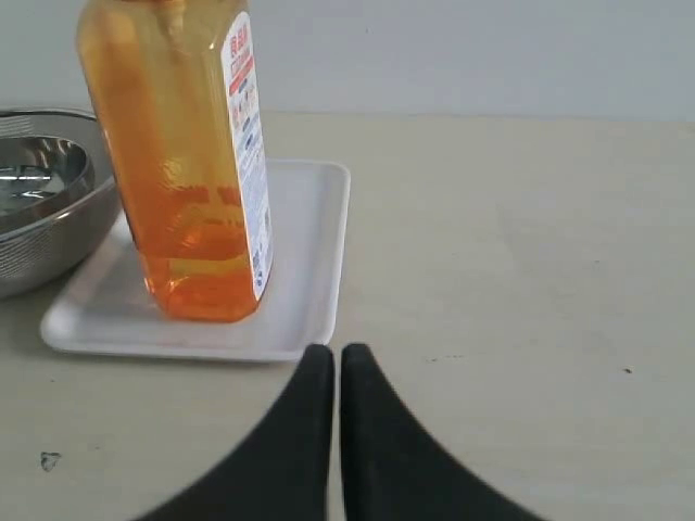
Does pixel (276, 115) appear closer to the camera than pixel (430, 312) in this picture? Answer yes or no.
No.
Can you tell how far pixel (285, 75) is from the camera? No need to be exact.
The distance between the lens and pixel (285, 75) is 651 mm.
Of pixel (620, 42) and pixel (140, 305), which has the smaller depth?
Comparing pixel (620, 42) and pixel (140, 305), the smaller distance from the camera belongs to pixel (140, 305).
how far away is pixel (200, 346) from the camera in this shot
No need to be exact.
The estimated depth of pixel (200, 346) from the camera is 359 mm.
